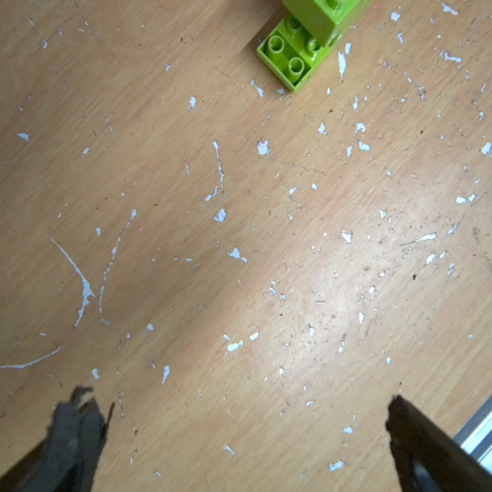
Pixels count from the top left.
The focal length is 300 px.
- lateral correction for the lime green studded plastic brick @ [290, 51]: Right.
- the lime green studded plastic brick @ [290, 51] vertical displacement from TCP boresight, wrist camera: 105 mm up.
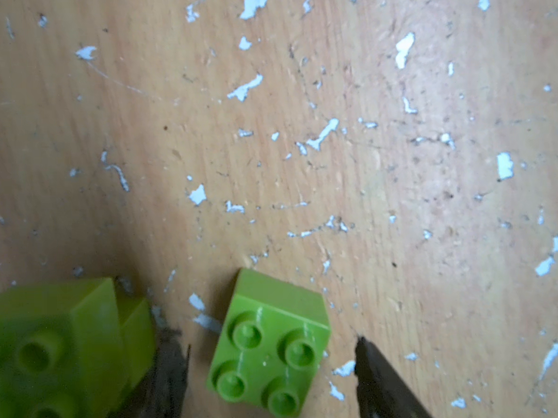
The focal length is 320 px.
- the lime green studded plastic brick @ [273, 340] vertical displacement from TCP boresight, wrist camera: 5 mm up.
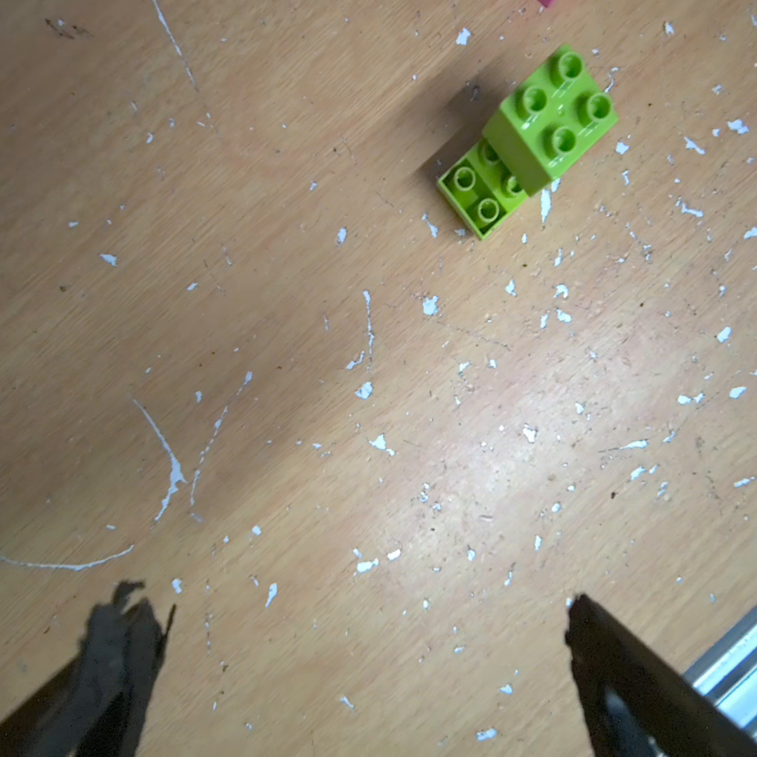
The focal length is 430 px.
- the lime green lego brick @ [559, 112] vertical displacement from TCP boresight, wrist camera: 99 mm up.
